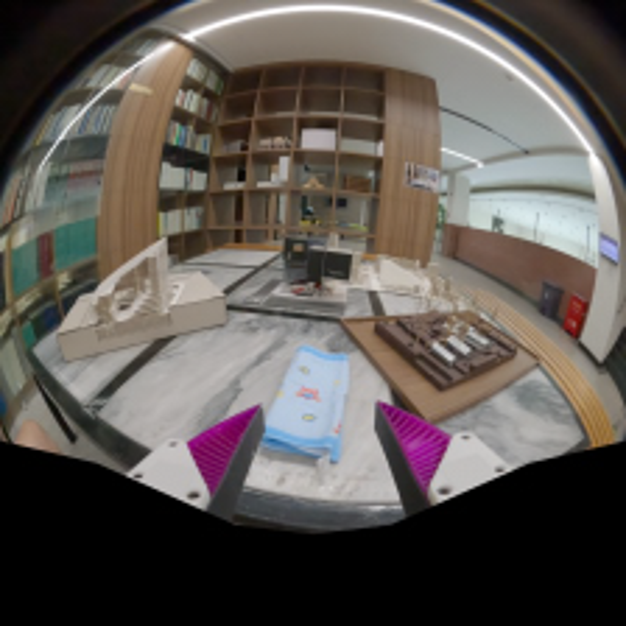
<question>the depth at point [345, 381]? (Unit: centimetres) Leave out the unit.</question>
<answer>47.3</answer>
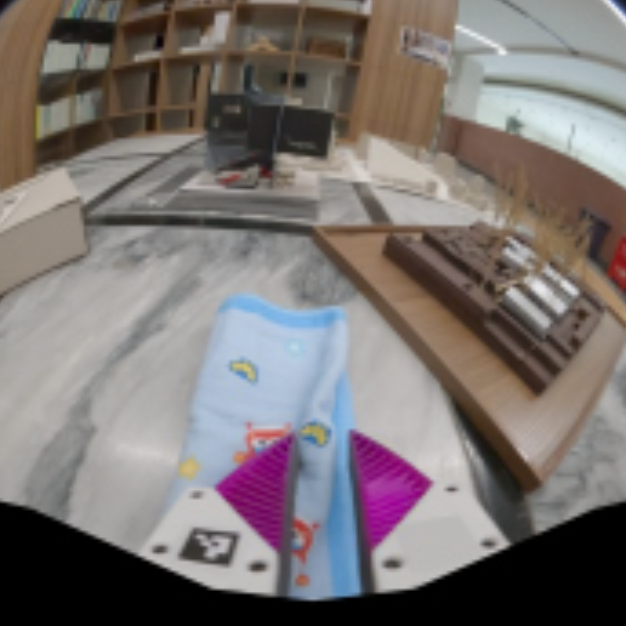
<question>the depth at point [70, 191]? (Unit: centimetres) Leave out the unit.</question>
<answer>33.4</answer>
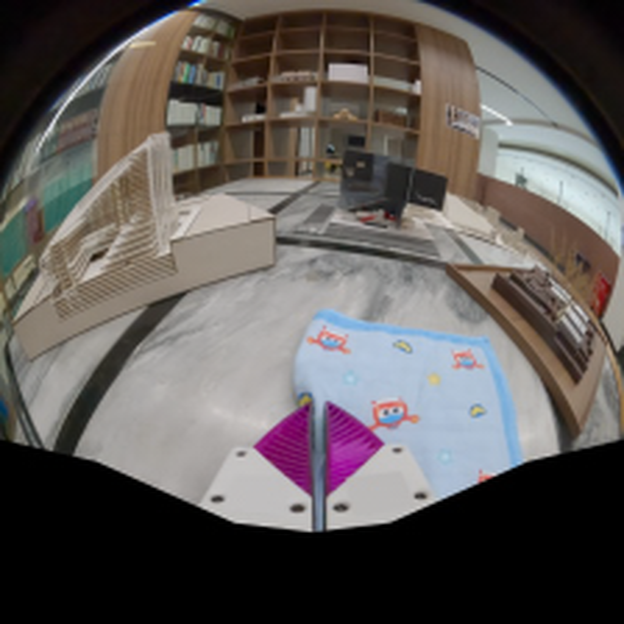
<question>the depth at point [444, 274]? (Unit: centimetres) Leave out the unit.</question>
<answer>43.4</answer>
